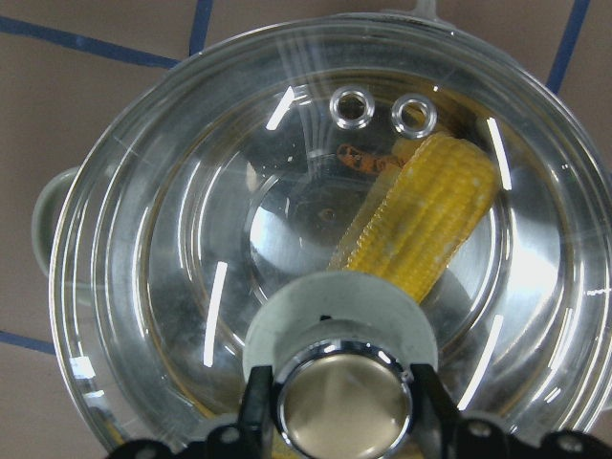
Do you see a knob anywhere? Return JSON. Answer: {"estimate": true}
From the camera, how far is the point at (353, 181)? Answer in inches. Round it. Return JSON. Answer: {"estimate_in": 10}
